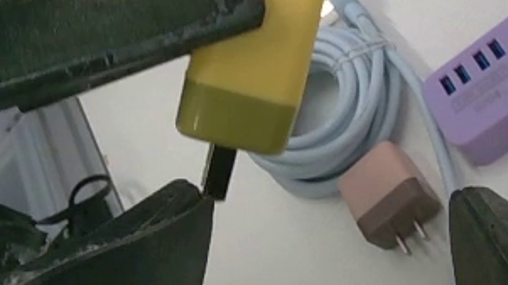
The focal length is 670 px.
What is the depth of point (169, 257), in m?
0.12
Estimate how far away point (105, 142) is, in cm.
57.3
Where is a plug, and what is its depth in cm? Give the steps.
Location: (385, 191)
Edges: (361, 157), (411, 233)
Span in the image = √((411 - 361)² + (233 - 157)²) = 91 px
Real span ≈ 4.9 cm
Distance = focal length × real span / span in the image = 670 × 4.9 / 91 = 36.1 cm
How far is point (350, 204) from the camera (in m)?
0.36
